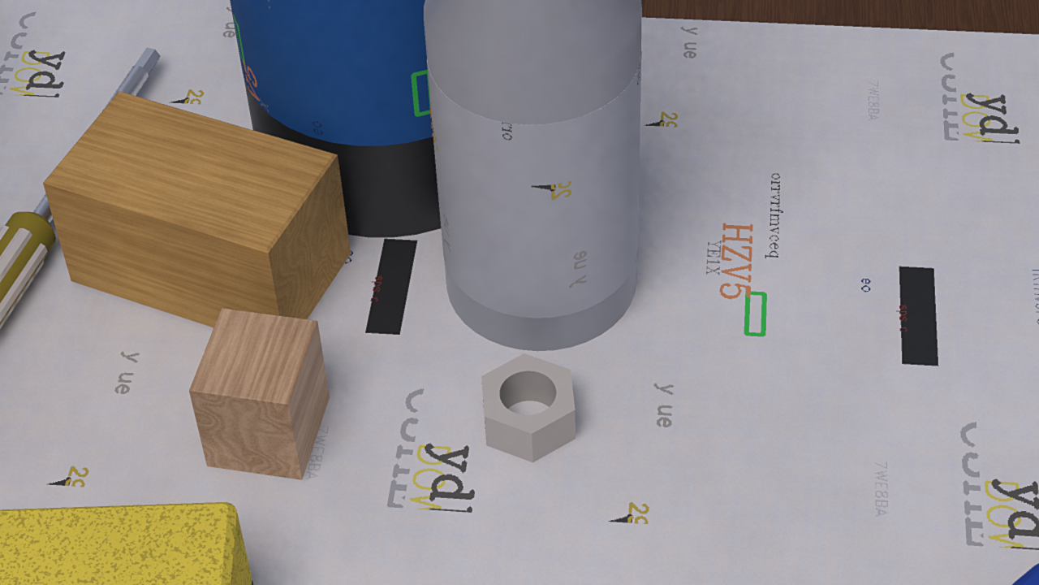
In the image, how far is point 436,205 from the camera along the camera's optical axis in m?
0.632

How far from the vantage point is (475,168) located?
1.822 feet

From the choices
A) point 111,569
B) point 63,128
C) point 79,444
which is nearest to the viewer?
point 111,569

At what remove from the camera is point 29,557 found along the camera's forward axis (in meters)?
0.511

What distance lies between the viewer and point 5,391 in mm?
601

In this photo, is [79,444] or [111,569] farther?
[79,444]

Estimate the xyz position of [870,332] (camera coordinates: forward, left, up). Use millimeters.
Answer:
(606, -105, -12)

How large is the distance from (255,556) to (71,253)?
0.121m

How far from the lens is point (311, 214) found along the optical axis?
23.43 inches

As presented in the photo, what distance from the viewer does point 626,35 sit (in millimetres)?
533

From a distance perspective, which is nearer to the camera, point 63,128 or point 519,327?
point 519,327

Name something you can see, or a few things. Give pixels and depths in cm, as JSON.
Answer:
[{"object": "block", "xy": [260, 393], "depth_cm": 55.2}]

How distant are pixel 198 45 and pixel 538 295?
0.610 ft

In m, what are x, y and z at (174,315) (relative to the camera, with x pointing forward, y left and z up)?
(0.619, 0.105, -0.007)

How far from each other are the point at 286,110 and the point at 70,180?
67 mm

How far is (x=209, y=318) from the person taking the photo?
0.611 metres

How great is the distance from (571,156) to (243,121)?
0.168 metres

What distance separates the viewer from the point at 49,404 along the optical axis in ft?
1.958
